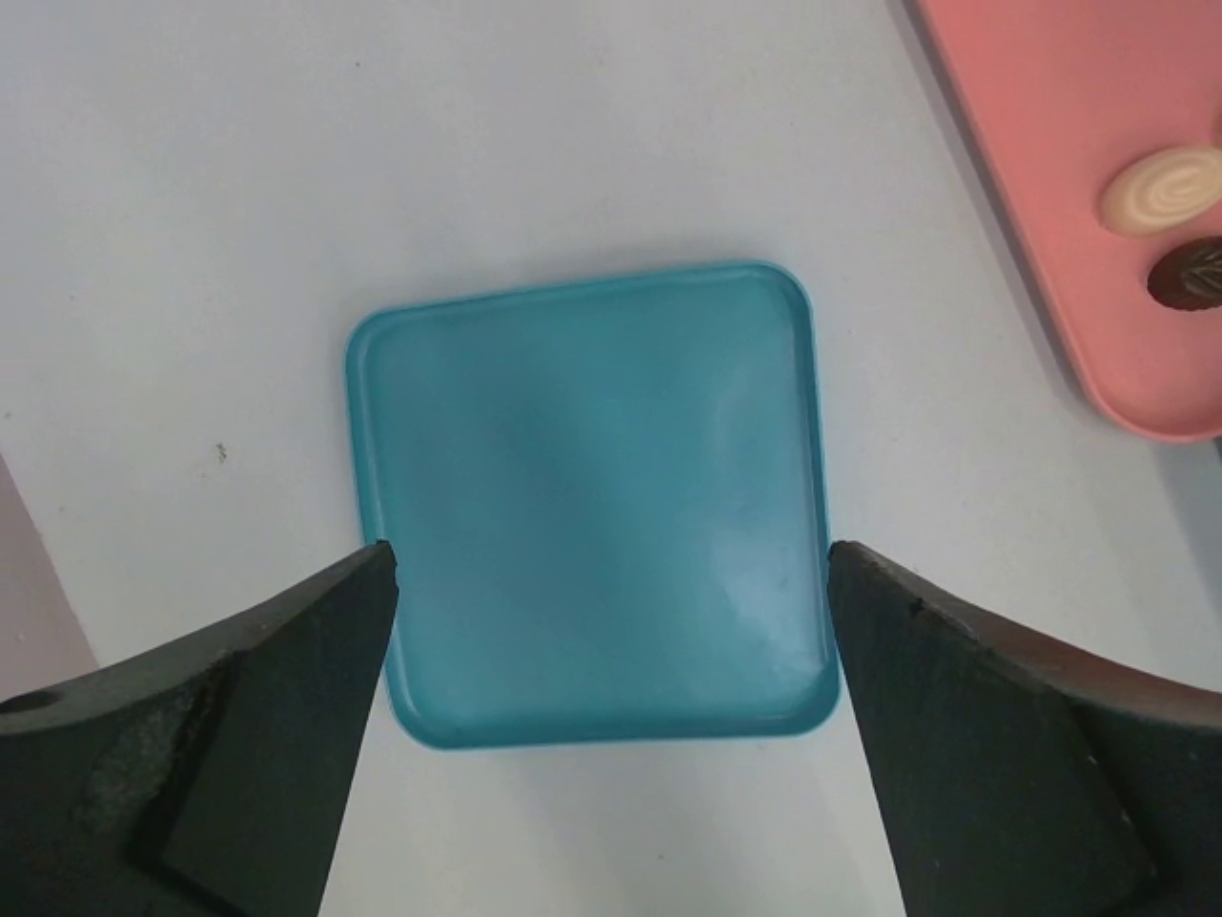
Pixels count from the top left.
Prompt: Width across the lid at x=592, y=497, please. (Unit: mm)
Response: 189 mm

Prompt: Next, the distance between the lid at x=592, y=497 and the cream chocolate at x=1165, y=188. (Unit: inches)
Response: 9 in

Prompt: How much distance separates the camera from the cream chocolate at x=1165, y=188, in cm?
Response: 25 cm

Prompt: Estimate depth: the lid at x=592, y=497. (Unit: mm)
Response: 300 mm

